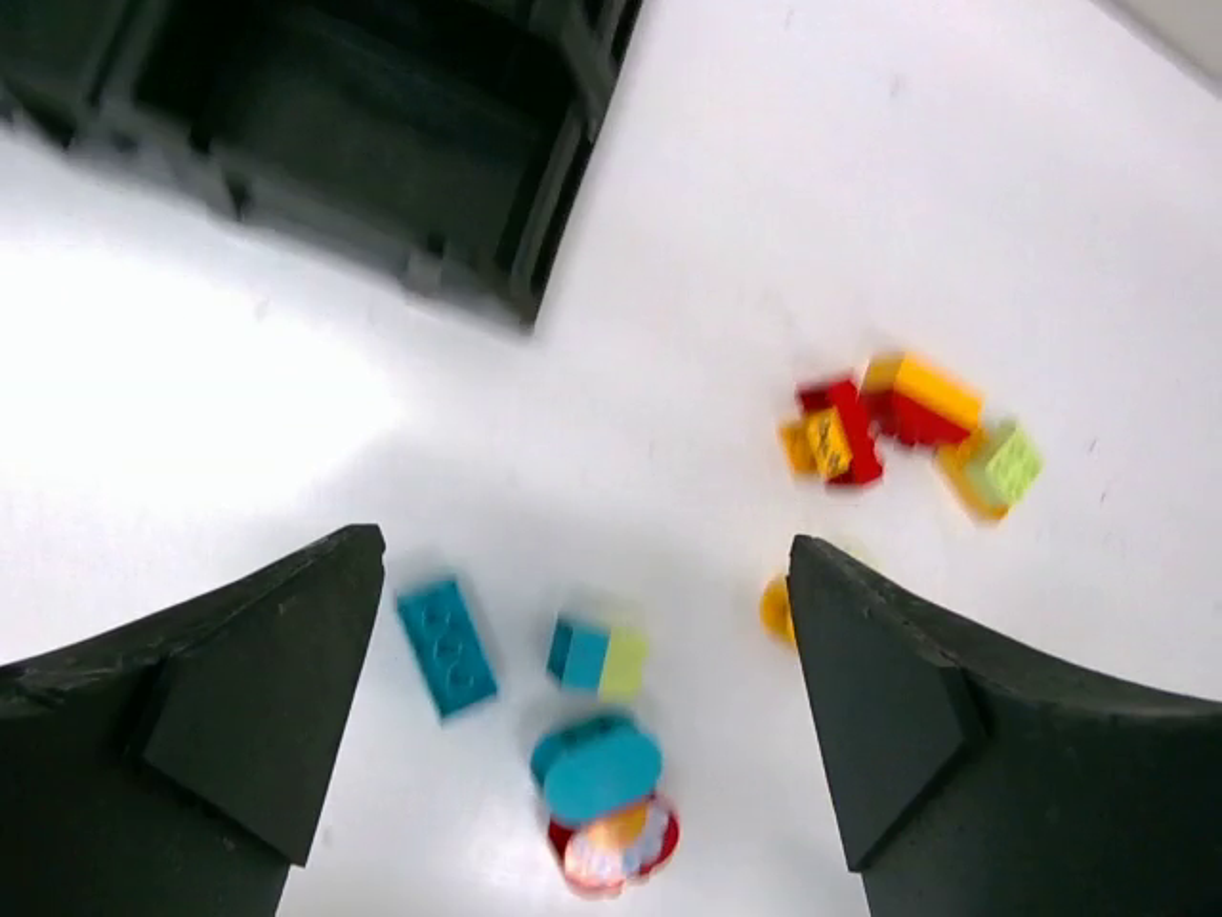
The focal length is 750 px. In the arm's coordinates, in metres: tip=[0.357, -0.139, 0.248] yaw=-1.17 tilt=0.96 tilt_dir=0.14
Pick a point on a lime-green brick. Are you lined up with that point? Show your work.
Lime-green brick: at (1007, 463)
Where the gripper would land if lowered straight down: (438, 510)
Error right in the picture ≈ 0.321 m
Error up in the picture ≈ 0.028 m
Picture right, in the arm's axes = (cos(yaw), sin(yaw)) = (cos(-1.17), sin(-1.17)) = (0.390, -0.921)
Picture up, in the arm's axes = (-sin(yaw), cos(yaw)) = (0.921, 0.390)
Move = error right × picture right + error up × picture up = 0.321 × (0.390, -0.921) + 0.028 × (0.921, 0.390) = (0.151, -0.285) m
Goal = tip + move = (0.357, -0.139) + (0.151, -0.285) = (0.508, -0.424) m
Length of the move = √(0.151² + (-0.285)²) = 0.323 m
Lined up (within 0.02 m)? 0.323 ≥ 0.02, so no
